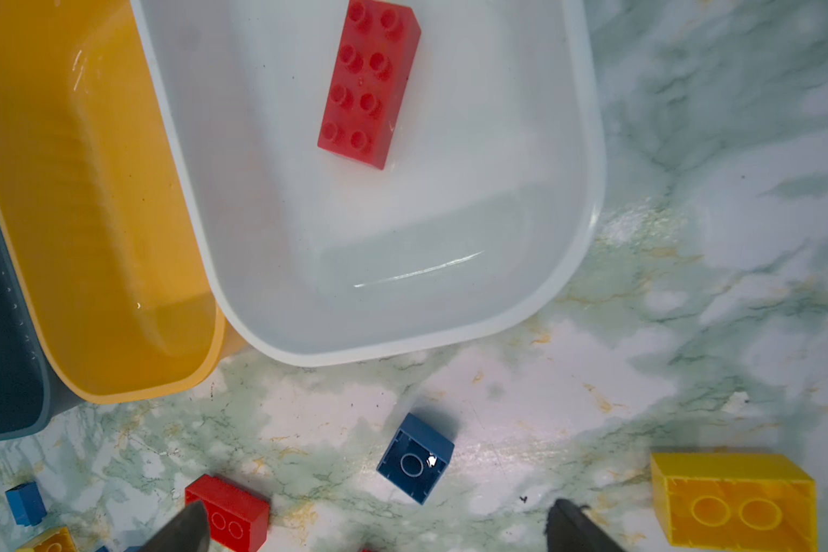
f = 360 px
The photo shows the blue brick at pixel <417, 456>, relative to the yellow brick at pixel <730, 502>, on the left.
Left/right direction to push the yellow brick at pixel <730, 502> to the long red lego at pixel <381, 28>: left.
Along the image's vertical axis, the blue brick at pixel <417, 456> is displaced from the long red lego at pixel <381, 28> in this direction: down.
